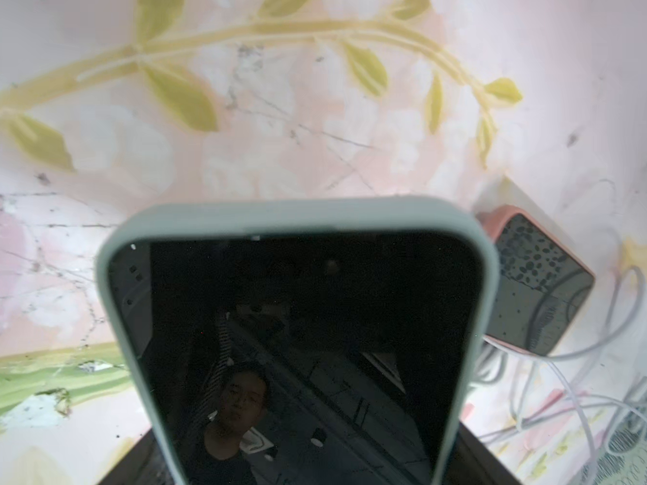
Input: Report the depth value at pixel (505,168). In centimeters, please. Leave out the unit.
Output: 20.8
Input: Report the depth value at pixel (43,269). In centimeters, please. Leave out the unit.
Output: 11.9
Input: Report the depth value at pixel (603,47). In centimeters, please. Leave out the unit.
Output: 20.5
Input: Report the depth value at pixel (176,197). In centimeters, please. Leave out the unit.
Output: 13.1
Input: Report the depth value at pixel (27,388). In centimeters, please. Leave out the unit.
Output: 13.2
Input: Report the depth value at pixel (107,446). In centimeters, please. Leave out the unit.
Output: 15.9
